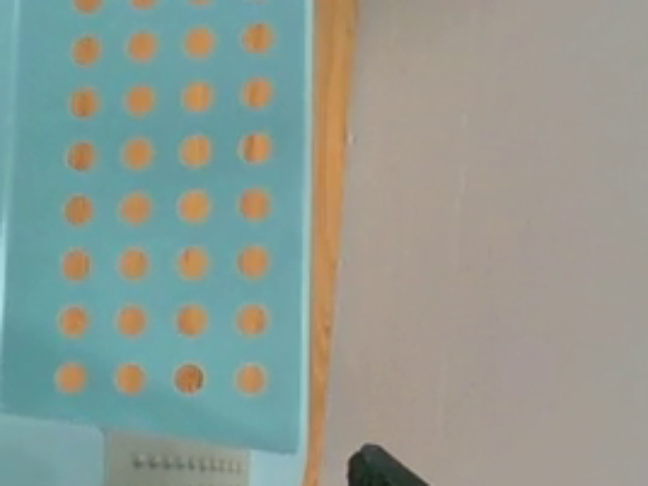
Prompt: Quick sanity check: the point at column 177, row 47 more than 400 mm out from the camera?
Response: no

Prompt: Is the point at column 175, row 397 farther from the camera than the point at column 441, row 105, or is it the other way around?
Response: The point at column 441, row 105, it's more distant.

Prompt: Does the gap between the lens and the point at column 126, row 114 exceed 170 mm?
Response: yes

